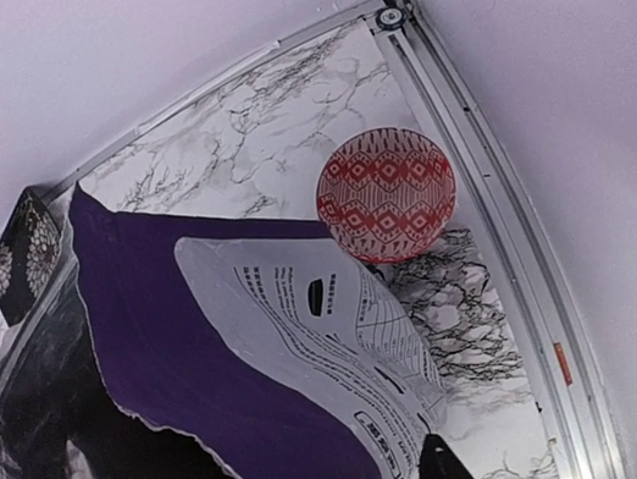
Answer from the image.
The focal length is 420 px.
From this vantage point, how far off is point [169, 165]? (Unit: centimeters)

50.5 cm from the camera.

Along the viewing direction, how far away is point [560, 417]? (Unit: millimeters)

Approximately 313 mm.

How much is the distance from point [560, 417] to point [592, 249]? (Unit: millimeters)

They're about 159 mm apart.

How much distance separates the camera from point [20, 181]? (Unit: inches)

The depth is 22.4 in.

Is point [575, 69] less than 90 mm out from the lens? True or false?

False.

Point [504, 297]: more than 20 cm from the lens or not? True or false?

True.

